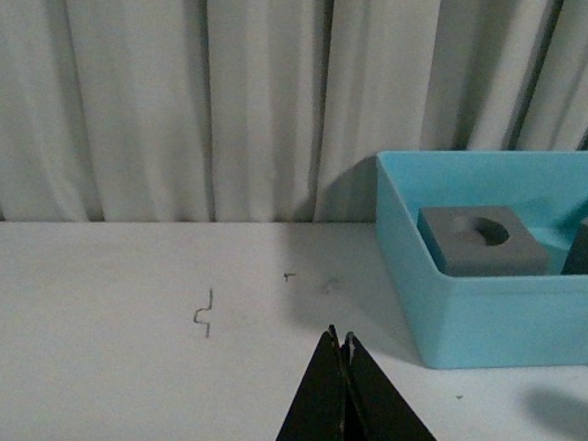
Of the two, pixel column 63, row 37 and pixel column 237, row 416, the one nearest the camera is pixel column 237, row 416.
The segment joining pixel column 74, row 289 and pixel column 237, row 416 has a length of 9.1 inches.
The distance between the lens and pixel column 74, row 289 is 20.3 inches.
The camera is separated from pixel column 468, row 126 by 23.2 inches.
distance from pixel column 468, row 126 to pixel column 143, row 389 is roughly 17.2 inches
